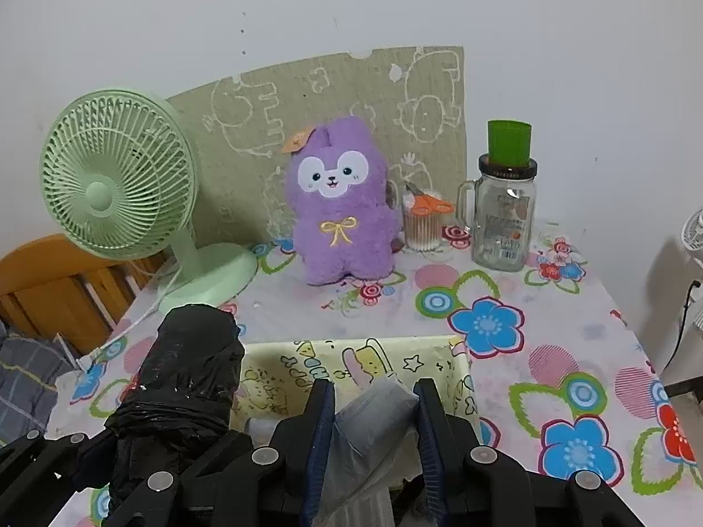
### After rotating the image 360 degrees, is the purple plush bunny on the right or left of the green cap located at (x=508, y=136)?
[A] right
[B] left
B

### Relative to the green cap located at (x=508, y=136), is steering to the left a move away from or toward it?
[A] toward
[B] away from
B

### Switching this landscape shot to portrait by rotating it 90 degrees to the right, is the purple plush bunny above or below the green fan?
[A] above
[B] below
B

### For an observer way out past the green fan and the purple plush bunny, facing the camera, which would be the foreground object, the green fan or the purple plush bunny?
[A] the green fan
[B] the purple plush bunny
B

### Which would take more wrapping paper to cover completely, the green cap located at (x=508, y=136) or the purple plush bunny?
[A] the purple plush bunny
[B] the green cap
A

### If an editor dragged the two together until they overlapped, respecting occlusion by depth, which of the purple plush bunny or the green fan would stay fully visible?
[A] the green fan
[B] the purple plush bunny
A

